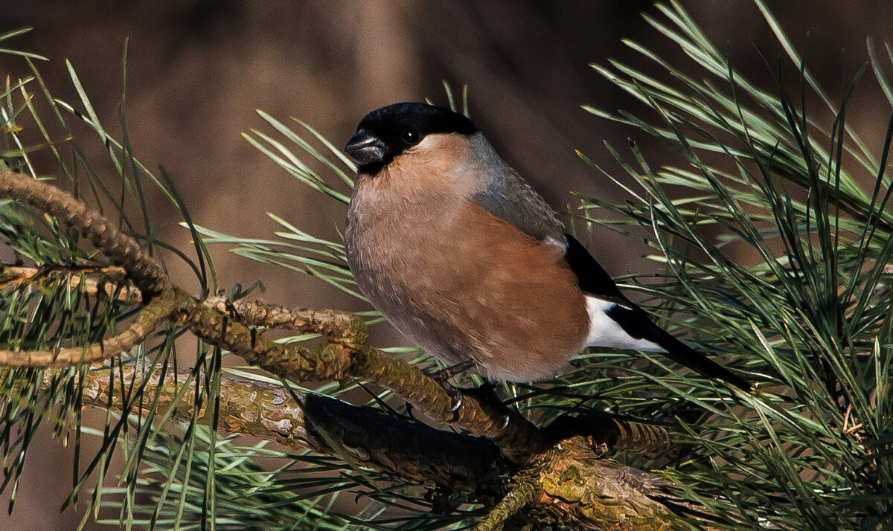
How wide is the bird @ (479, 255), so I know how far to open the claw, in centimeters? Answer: approximately 6 centimeters
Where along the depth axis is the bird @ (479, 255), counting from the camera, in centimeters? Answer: approximately 41 centimeters
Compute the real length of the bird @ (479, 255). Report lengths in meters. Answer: approximately 0.15 meters
